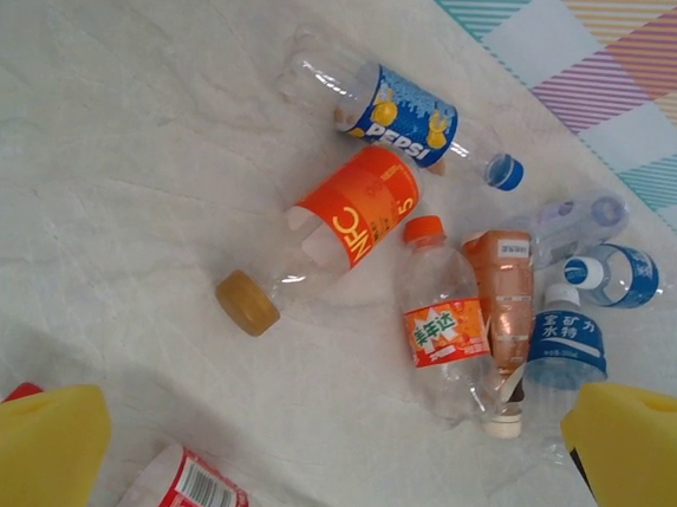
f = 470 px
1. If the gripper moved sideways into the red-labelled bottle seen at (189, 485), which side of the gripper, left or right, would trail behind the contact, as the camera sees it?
right
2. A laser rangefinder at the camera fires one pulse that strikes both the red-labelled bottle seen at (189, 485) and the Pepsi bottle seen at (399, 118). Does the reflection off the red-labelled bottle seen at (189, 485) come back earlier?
yes
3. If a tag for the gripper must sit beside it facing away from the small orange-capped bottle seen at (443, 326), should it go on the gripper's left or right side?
left
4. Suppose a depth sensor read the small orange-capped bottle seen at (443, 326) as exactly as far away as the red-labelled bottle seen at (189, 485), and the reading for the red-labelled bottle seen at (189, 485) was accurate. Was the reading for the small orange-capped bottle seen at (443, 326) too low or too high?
too low
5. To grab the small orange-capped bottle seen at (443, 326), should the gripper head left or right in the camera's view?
right
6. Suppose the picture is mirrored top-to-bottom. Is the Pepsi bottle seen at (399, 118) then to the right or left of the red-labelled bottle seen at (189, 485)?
right
